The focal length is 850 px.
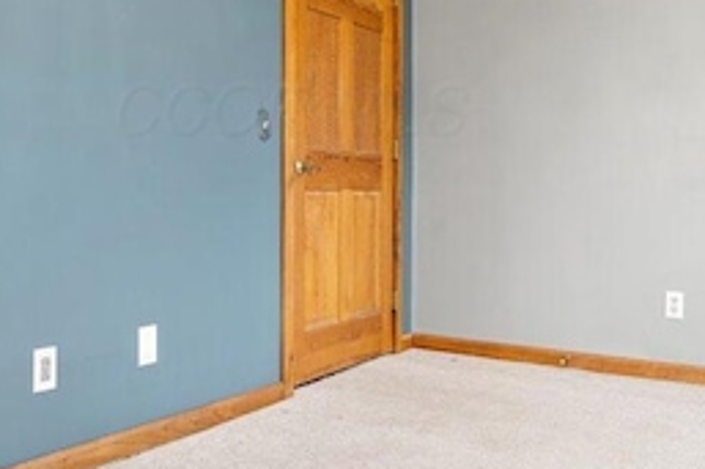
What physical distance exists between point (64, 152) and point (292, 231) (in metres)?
1.16

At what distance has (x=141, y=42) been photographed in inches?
98.9

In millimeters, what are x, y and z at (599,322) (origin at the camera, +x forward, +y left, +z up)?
(3806, -1040, -351)

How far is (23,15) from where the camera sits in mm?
2125

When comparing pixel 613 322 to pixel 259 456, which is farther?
pixel 613 322

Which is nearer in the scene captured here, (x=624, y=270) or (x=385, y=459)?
(x=385, y=459)

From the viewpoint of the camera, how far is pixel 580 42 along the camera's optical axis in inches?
147

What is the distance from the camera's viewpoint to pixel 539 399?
3323 mm

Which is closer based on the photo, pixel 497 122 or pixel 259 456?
pixel 259 456

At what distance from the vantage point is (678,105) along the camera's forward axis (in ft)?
11.7

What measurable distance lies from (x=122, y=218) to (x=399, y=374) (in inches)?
62.7

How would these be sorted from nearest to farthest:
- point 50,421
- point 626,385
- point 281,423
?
point 50,421 < point 281,423 < point 626,385

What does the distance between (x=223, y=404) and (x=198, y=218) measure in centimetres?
64

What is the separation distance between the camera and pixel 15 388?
7.23ft

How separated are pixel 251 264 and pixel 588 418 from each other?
1.27 m

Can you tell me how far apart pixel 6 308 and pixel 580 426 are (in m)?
1.87

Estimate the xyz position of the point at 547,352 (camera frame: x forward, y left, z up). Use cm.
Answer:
(390, -84, -49)

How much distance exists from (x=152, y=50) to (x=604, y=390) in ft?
7.10

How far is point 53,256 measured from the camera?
2.28 m

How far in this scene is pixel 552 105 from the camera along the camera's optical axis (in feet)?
12.5

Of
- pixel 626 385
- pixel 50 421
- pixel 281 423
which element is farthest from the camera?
pixel 626 385

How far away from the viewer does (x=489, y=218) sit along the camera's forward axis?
4.01 meters

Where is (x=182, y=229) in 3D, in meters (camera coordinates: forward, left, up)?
(2.76, 0.56, 0.02)
